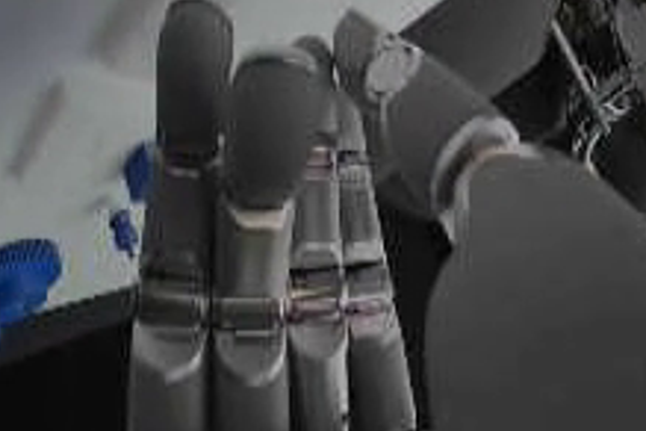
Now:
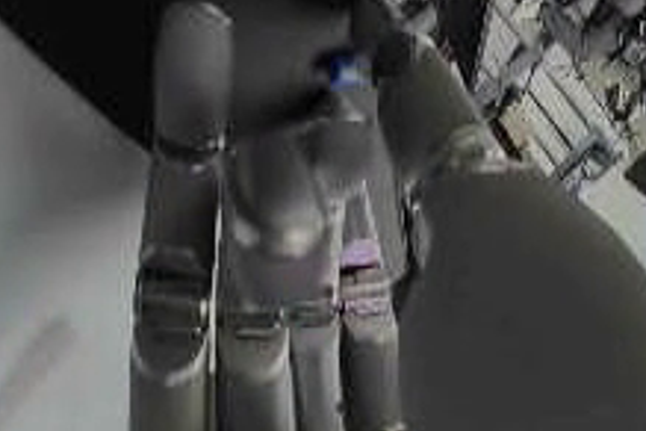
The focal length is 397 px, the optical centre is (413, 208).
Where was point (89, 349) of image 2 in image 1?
out of view
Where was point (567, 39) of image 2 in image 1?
out of view
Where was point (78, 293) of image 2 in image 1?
out of view
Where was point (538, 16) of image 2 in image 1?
out of view
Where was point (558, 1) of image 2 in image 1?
out of view
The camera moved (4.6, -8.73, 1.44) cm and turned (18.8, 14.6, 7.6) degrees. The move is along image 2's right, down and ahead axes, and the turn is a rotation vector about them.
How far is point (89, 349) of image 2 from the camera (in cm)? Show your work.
Same point in image 1: out of view, so can't triangulate
Estimated depth ~ 11.0 cm
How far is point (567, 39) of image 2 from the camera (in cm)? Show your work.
Same point in image 1: out of view, so can't triangulate
Estimated depth ~ 214.7 cm
